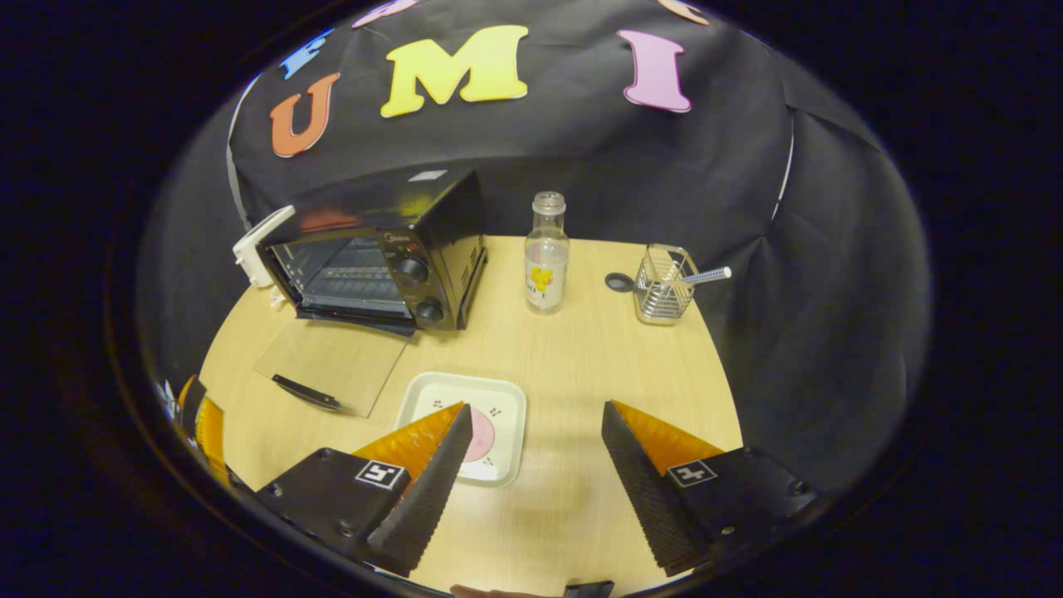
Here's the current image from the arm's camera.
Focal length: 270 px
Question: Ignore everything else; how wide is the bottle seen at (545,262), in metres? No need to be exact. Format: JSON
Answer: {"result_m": 0.06}

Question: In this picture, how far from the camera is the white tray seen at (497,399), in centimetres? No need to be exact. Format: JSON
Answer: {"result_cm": 30}

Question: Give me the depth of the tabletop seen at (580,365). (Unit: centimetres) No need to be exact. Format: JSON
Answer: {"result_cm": 34}

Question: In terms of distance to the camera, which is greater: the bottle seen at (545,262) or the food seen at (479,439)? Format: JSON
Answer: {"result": "bottle"}

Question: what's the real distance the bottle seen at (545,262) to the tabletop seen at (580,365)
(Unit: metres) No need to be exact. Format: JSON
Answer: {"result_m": 0.16}

